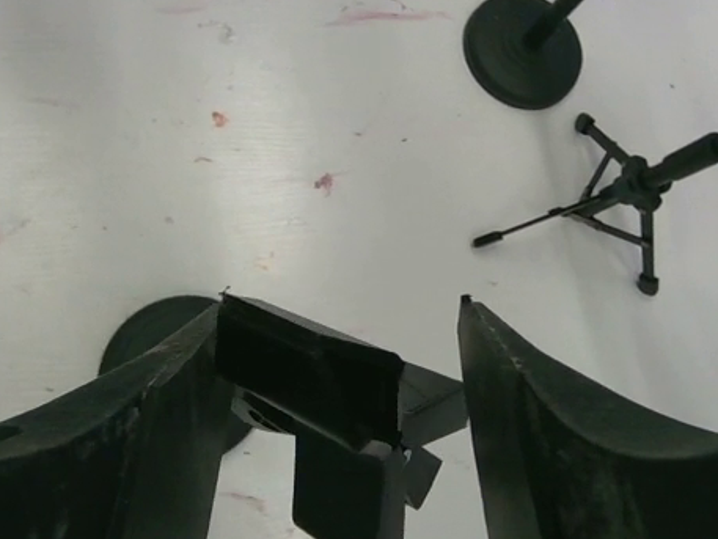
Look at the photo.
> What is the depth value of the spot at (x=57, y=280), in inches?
16.5 in
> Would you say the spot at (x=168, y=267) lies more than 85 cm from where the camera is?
no
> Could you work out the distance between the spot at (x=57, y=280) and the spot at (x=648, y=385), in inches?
17.9 in
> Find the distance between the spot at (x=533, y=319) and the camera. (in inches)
19.3 in
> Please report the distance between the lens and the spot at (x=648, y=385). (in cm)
50.1 cm
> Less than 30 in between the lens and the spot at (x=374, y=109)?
yes
